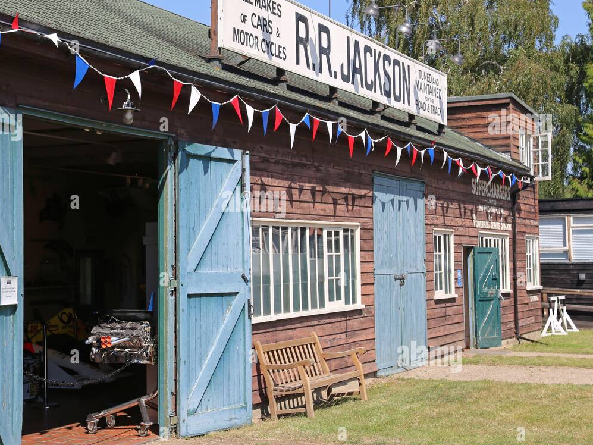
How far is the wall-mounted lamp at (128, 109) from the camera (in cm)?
773.0
